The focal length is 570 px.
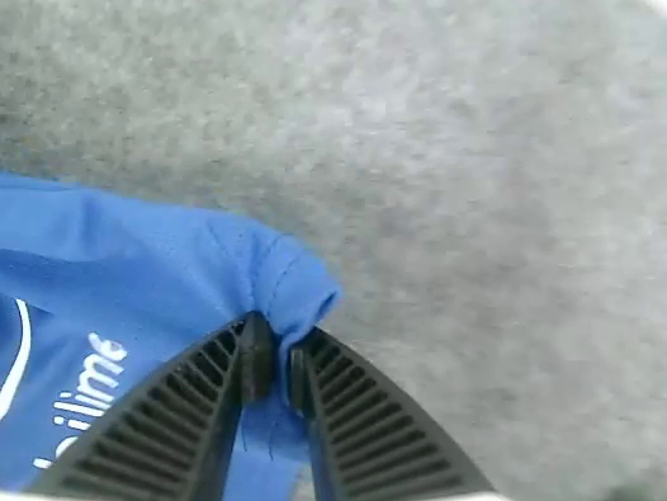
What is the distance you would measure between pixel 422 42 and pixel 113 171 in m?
0.14

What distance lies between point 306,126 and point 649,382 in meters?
0.20

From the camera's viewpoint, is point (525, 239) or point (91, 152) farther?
point (525, 239)

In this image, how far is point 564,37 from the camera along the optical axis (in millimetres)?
267

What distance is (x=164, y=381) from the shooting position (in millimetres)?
105

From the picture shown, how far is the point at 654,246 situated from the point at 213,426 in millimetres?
250

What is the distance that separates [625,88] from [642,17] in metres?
0.04

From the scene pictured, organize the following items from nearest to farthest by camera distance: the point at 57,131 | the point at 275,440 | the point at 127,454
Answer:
the point at 127,454 → the point at 275,440 → the point at 57,131

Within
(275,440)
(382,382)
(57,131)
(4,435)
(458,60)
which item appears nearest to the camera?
(382,382)

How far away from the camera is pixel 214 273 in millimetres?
144

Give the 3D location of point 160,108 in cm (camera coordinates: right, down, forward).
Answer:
(-6.8, -5.6, 22.3)

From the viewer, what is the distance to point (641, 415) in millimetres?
271

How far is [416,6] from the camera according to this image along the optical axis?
249 millimetres

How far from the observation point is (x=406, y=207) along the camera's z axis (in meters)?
0.25

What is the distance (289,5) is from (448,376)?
170mm

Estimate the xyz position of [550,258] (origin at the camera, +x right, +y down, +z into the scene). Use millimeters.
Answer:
(98, 3, 262)

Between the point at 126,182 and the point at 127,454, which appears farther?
the point at 126,182

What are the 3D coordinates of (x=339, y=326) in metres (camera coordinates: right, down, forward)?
(0.002, 0.032, 0.238)

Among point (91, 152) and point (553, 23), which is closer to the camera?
point (91, 152)

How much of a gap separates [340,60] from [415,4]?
43 millimetres

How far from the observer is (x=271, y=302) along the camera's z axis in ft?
0.43

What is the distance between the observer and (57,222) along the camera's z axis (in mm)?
146

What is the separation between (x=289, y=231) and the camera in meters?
0.23
